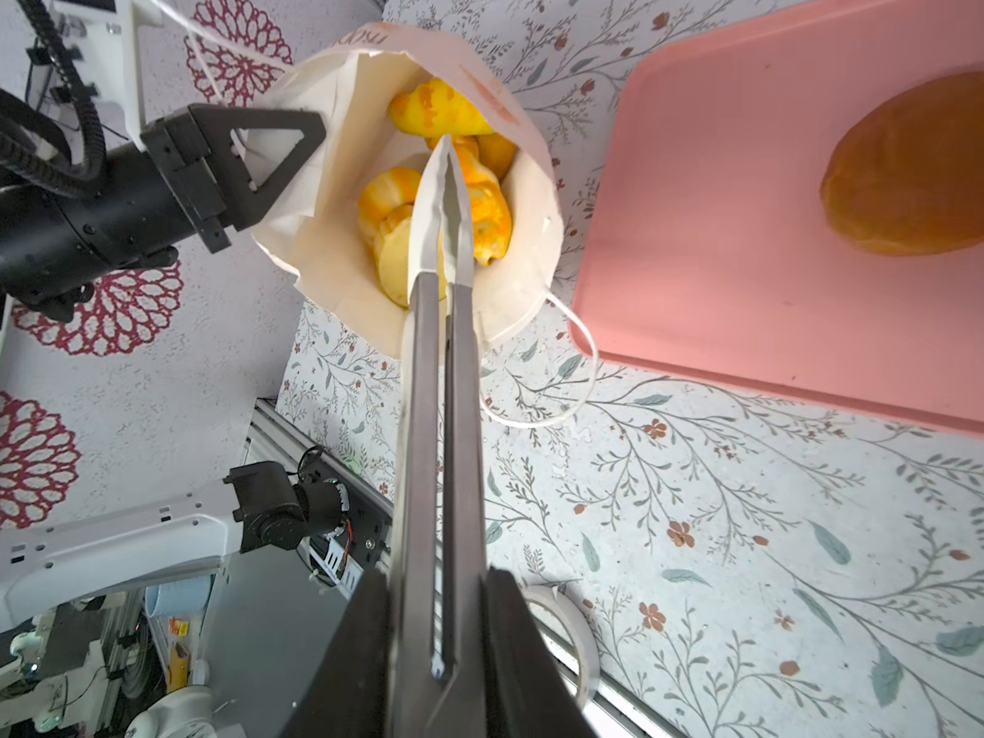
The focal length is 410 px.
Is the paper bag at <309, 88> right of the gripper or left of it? left
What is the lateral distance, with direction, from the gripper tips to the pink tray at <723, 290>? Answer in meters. 0.220 meters to the right
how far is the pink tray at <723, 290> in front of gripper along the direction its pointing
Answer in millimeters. 238 millimeters
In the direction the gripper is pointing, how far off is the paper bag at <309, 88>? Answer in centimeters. 25.9 centimeters
